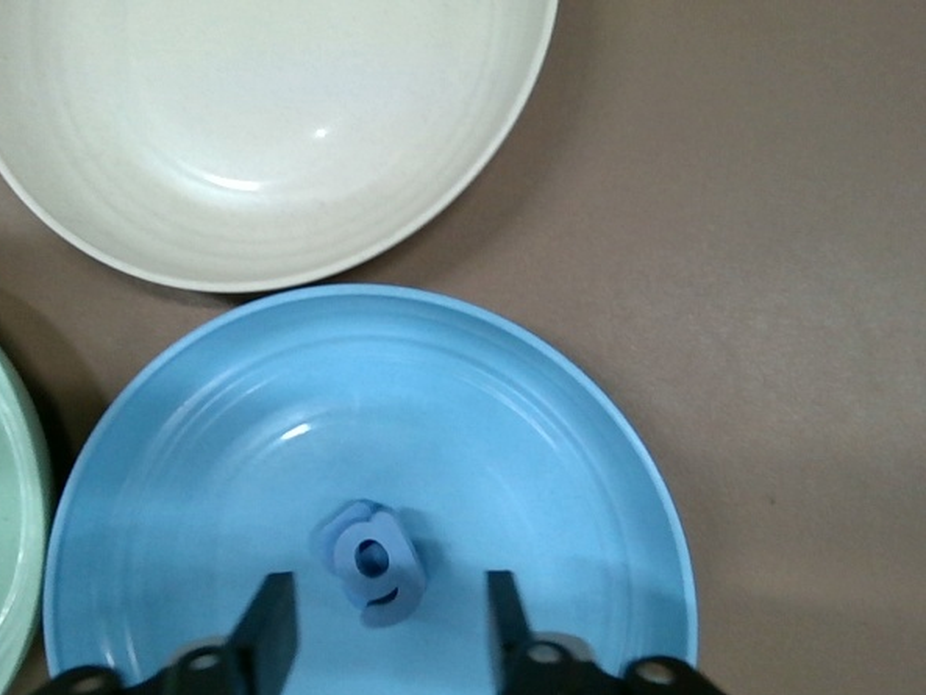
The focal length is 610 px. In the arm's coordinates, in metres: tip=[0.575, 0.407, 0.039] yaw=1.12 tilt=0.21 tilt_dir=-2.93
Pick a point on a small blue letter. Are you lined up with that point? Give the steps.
Small blue letter: at (373, 563)
Spot straight below the gripper: (403, 573)
Offset right in the picture ~ -0.010 m
Offset up in the picture ~ 0.002 m
Picture right, in the arm's axes = (cos(yaw), sin(yaw)) = (cos(1.12), sin(1.12)) = (0.436, 0.900)
Picture up, in the arm's axes = (-sin(yaw), cos(yaw)) = (-0.900, 0.436)
Move = offset right * picture right + offset up * picture up = -0.010 * (0.436, 0.900) + 0.002 * (-0.900, 0.436) = (-0.006, -0.008) m
New position = tip + move = (0.575, 0.407) + (-0.006, -0.008) = (0.569, 0.399) m
Length of the move = sqrt((-0.006)**2 + (-0.008)**2) = 0.010 m
Lined up (within 0.02 m)? 0.010 < 0.02, so yes
